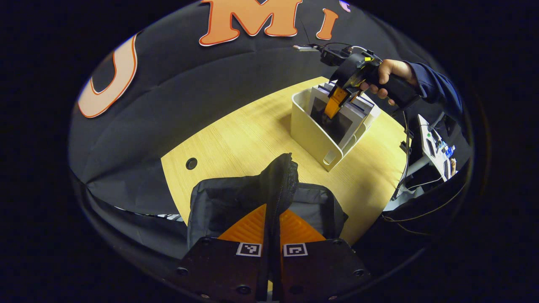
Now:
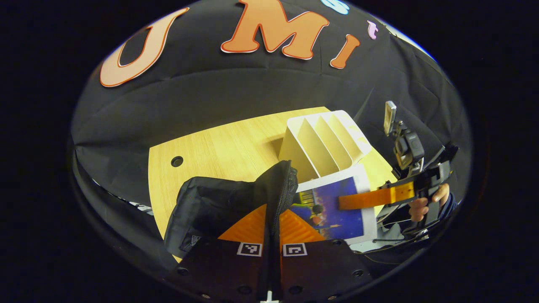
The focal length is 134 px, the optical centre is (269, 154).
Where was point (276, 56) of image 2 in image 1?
[261, 38]
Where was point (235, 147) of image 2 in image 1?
[245, 134]
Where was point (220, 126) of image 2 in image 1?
[224, 117]
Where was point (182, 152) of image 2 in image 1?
[193, 153]
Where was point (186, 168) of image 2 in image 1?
[202, 168]
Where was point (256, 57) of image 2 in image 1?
[240, 43]
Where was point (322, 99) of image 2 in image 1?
[318, 69]
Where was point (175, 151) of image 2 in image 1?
[186, 154]
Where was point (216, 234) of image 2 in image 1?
hidden
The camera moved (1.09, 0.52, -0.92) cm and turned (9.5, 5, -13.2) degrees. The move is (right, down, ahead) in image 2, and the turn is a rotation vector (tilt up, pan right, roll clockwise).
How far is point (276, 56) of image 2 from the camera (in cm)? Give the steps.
In image 1: (261, 38)
Lens distortion: too large to triangulate
Depth by eye ≈ 37.3 cm
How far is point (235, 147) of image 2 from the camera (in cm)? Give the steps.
In image 1: (245, 134)
Lens distortion: small
With the camera's turn undone = (245, 134) rotated by (-9.5, -5, 13.2) degrees = (236, 150)
Parallax in y = 150 - 147 = 3 px, too small to triangulate
Depth by eye ≈ 55.9 cm
